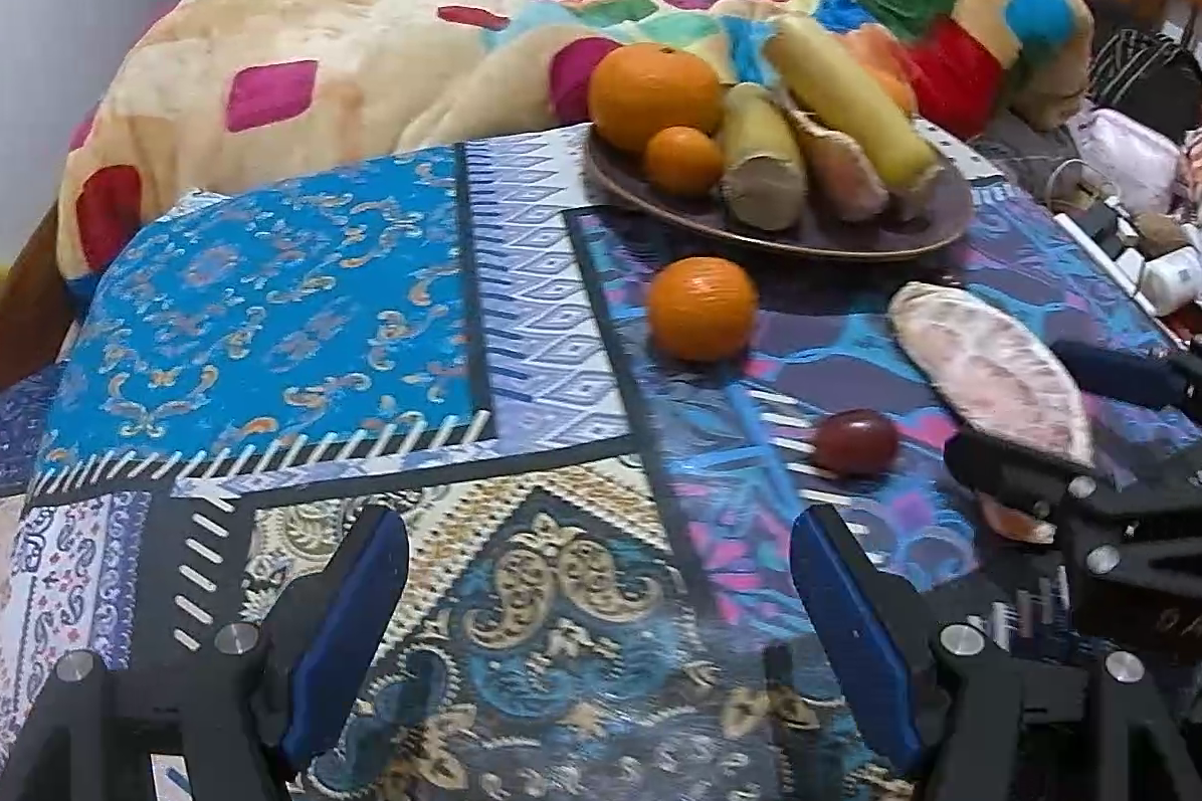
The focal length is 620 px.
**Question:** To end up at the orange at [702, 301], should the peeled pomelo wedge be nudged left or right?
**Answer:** left

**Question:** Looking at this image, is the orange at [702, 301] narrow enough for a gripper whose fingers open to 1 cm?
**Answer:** No

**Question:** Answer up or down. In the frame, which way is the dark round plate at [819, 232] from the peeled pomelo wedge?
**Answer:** up

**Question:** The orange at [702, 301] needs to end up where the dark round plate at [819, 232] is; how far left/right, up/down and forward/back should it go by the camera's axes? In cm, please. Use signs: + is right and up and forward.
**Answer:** (6.4, 3.6, 6.3)

